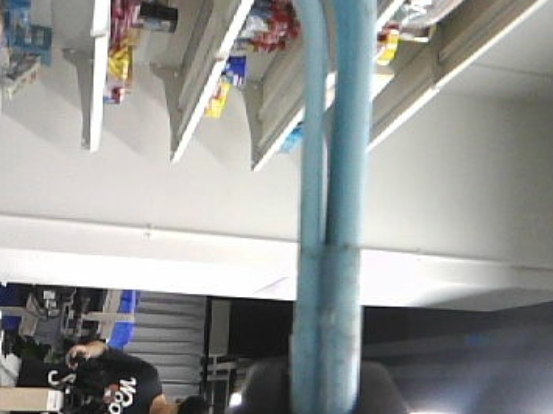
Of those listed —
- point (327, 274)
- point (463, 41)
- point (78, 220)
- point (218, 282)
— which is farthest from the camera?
point (218, 282)

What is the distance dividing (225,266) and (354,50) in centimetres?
271.9

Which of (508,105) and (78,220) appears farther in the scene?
(508,105)

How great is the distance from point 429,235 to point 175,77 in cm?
114.4

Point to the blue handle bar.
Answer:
(332, 196)

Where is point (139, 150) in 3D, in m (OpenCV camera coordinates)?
(-0.483, -0.200, 2.764)

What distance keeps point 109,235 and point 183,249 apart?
0.254 m

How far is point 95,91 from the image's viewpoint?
2041mm

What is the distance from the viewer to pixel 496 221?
3.087 meters

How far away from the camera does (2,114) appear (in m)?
2.682

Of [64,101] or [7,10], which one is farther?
[64,101]

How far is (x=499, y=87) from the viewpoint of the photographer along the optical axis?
3112 mm

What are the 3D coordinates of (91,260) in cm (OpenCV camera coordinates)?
(-65.4, 19.1, 276.7)

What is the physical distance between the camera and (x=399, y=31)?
1.777 metres

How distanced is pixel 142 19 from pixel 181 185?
78.3cm

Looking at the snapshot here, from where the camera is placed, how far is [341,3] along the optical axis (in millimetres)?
98

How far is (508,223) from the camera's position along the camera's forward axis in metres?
3.102

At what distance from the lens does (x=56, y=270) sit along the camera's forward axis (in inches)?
118.21
